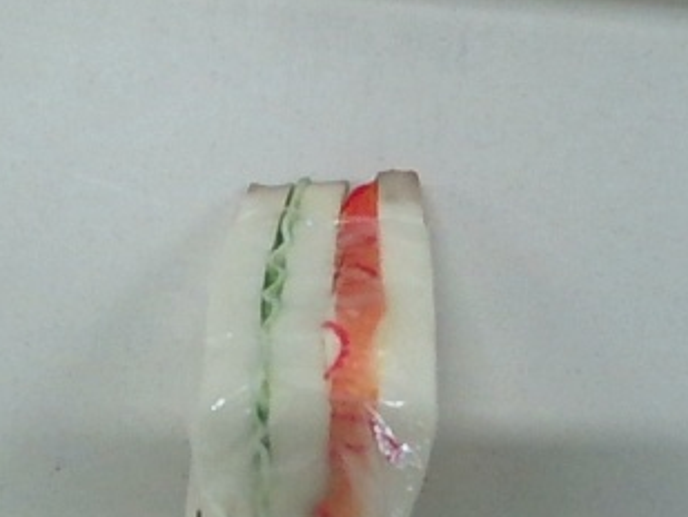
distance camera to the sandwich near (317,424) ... 16 centimetres
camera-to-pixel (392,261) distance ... 18 centimetres
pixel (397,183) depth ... 20 centimetres
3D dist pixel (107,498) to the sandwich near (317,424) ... 9 centimetres
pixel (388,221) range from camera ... 19 centimetres
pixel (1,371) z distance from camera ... 22 centimetres
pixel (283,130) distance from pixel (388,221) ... 6 centimetres
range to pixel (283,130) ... 23 centimetres
